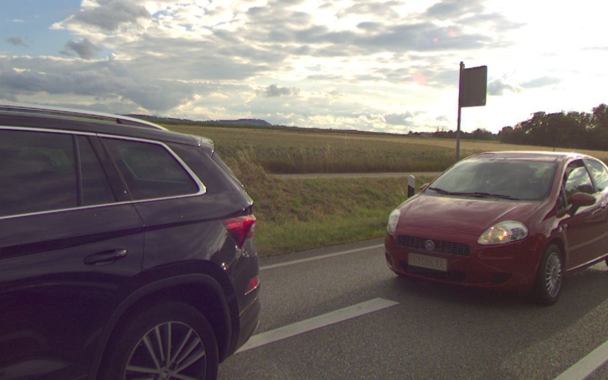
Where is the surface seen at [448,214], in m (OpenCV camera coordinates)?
(1.44, 0.22, 6.11)

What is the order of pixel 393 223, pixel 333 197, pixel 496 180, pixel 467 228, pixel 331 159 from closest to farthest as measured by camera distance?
pixel 467 228, pixel 393 223, pixel 496 180, pixel 333 197, pixel 331 159

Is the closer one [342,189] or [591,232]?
[591,232]

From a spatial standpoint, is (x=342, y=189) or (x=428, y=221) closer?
(x=428, y=221)

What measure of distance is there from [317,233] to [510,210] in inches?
156

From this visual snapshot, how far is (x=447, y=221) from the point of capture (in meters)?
5.97

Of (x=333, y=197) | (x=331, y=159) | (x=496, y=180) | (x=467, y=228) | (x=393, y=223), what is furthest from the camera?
(x=331, y=159)

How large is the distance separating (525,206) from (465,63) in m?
10.5

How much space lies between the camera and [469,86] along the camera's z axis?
52.0 ft

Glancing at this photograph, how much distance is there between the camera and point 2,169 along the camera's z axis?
2163 millimetres

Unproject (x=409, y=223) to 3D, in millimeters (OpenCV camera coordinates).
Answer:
(1061, 326, 6147)

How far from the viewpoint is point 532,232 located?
18.8 ft

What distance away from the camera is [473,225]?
5810mm

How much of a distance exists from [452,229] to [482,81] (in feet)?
34.4

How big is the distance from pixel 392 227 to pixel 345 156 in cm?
1741

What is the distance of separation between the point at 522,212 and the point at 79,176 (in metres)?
4.59

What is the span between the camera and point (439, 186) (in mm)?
7294

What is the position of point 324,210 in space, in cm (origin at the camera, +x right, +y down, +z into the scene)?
(46, 46, 1417)

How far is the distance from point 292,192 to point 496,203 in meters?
8.76

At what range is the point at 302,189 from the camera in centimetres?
1504

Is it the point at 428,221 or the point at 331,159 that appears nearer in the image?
the point at 428,221

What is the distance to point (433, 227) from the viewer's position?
19.6ft

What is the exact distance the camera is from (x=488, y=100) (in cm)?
1524
